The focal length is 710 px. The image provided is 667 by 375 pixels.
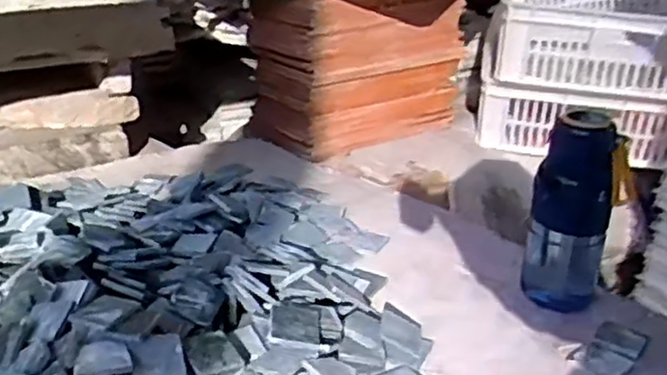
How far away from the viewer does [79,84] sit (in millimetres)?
1361

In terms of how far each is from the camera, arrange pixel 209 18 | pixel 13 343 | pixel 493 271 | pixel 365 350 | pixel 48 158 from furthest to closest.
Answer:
1. pixel 209 18
2. pixel 48 158
3. pixel 493 271
4. pixel 365 350
5. pixel 13 343

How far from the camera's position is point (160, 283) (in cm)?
78.4

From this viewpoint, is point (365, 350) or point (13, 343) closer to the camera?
point (13, 343)

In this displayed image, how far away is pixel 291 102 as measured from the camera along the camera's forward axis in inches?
58.84

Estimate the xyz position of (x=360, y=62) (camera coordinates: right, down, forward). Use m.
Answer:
(0.052, -0.244, 1.398)

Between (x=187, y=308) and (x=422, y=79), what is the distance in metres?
0.856

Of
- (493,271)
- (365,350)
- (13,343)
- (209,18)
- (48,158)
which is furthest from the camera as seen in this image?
(209,18)

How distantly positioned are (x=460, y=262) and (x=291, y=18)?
0.738 meters

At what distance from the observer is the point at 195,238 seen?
95.5cm

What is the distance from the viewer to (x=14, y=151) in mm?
1221

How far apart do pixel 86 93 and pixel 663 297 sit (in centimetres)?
110.8

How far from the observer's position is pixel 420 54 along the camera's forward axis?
4.648 ft

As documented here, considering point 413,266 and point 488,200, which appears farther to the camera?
point 488,200

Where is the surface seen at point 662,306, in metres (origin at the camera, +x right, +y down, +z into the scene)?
(0.555, 0.200, 1.210)

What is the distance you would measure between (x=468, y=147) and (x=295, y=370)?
84.4 centimetres

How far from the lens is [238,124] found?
2038mm

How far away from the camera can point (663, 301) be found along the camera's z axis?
121.3cm

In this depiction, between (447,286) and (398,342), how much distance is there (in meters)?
0.173

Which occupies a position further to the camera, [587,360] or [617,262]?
[617,262]

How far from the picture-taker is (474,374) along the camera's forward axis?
742mm

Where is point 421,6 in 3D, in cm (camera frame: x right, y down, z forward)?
(16.2, -33.4, 132.7)

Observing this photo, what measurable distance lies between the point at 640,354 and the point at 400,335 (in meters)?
0.246
